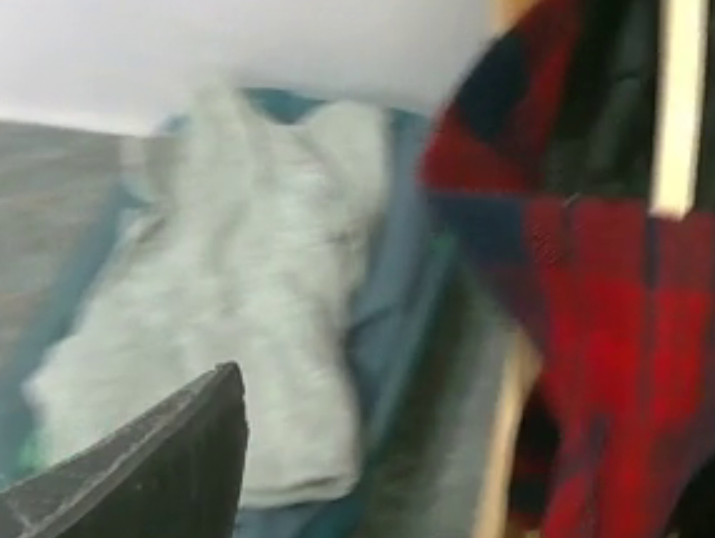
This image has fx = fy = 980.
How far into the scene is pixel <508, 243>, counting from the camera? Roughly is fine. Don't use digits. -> Twenty centimetres.
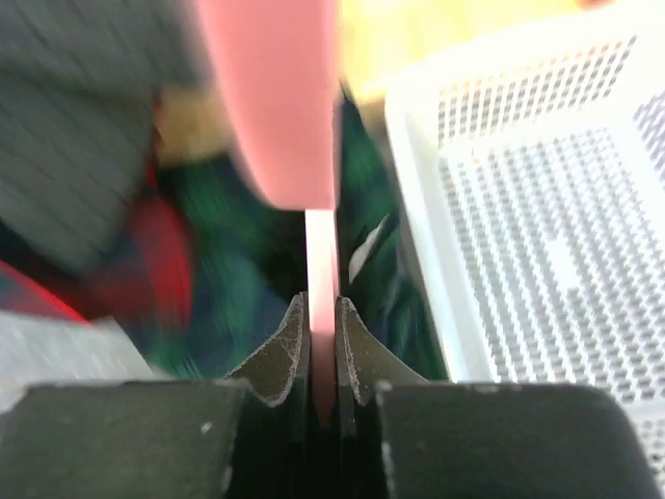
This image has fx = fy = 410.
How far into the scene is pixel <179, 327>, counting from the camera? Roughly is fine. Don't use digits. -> Forty centimetres.
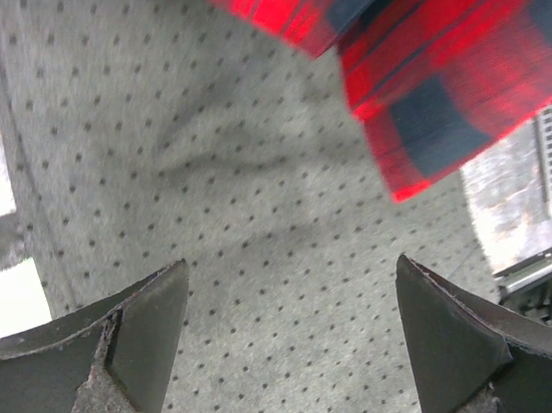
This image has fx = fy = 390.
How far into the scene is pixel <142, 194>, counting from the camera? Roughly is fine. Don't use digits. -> Thirty centimetres.
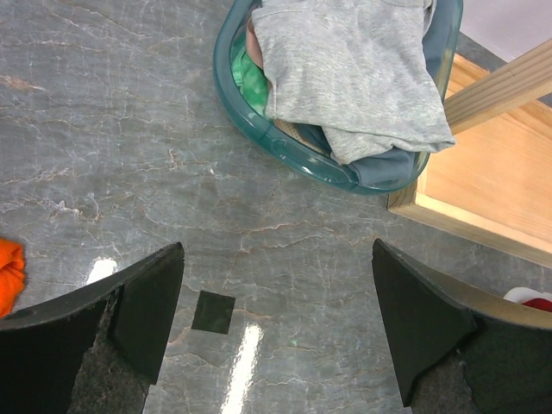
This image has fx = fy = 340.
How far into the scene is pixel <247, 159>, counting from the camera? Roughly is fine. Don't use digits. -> Thirty-eight centimetres.
